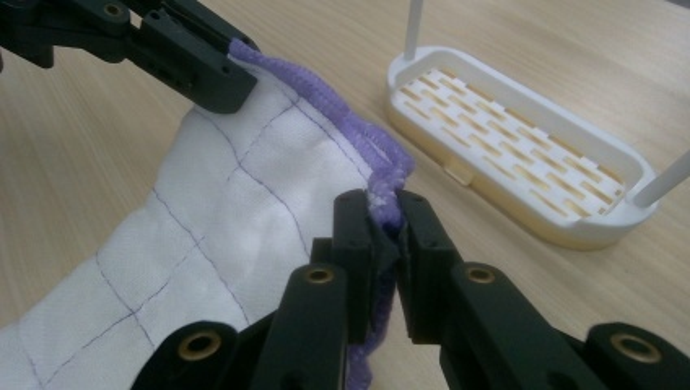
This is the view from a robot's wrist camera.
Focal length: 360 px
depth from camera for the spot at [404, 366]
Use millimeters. 157 mm.
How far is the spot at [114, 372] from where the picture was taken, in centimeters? 15.7 cm.
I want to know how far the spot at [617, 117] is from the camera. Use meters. 0.238 m.
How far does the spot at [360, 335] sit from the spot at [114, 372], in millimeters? 142 mm.
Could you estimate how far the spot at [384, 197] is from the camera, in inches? 3.6 in.
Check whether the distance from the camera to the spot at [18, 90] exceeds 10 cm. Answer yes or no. Yes.
